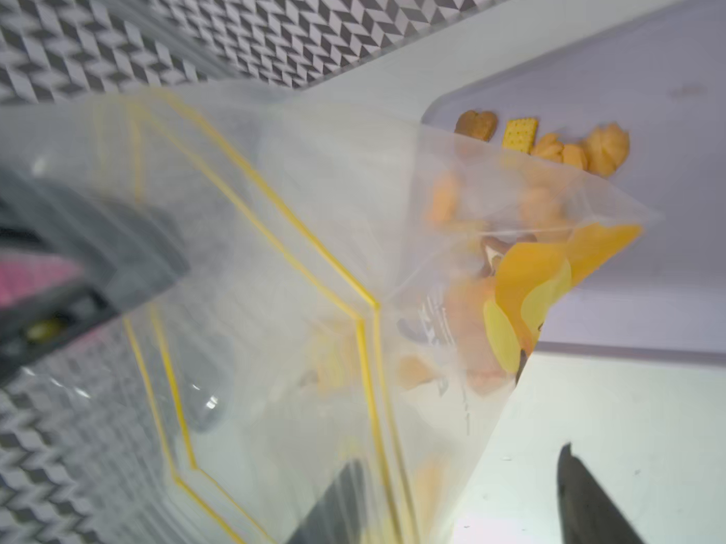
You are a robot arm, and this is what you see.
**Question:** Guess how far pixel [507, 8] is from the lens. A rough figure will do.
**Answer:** Approximately 0.37 m

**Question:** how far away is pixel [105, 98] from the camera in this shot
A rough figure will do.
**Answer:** Approximately 0.68 m

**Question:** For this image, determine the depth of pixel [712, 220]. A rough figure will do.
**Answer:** Approximately 0.20 m

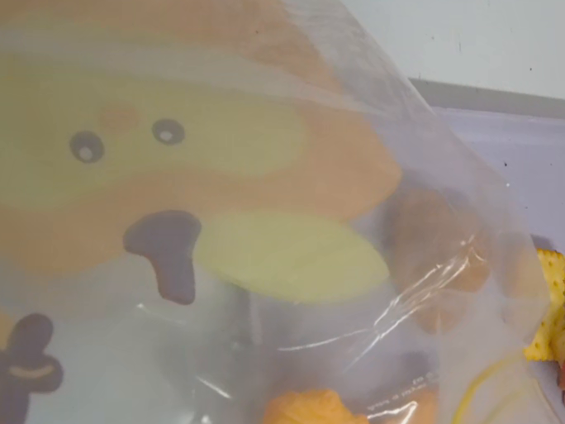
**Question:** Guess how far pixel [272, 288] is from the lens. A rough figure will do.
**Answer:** Approximately 0.19 m

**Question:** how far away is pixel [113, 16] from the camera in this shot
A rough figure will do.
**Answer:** Approximately 0.19 m

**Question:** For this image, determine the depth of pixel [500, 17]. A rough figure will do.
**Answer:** Approximately 0.27 m

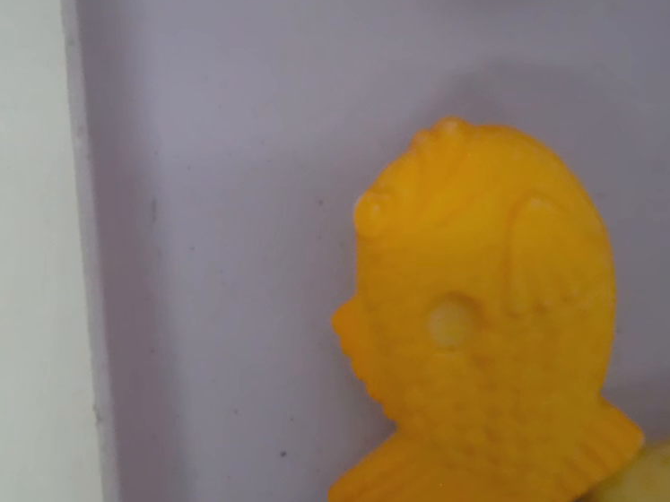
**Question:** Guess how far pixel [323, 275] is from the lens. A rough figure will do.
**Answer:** Approximately 0.10 m

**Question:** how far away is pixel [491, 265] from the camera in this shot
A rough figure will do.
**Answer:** Approximately 0.09 m

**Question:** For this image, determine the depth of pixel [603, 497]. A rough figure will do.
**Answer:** Approximately 0.10 m

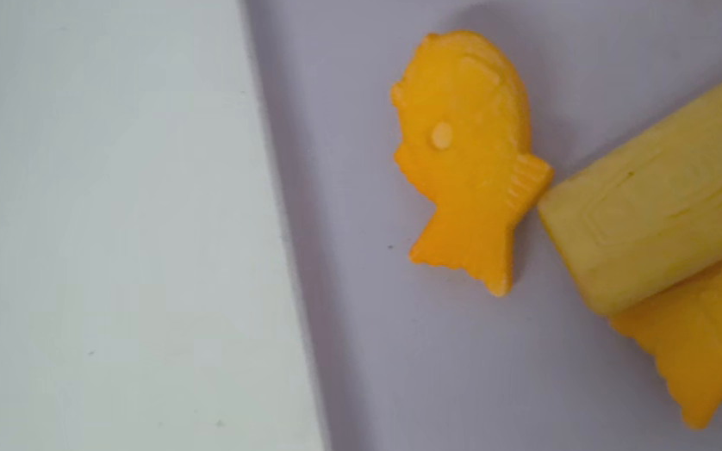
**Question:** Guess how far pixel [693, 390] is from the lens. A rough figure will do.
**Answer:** Approximately 0.12 m

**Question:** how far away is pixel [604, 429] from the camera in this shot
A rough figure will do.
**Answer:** Approximately 0.13 m

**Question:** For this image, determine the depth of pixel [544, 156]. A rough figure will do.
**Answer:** Approximately 0.15 m

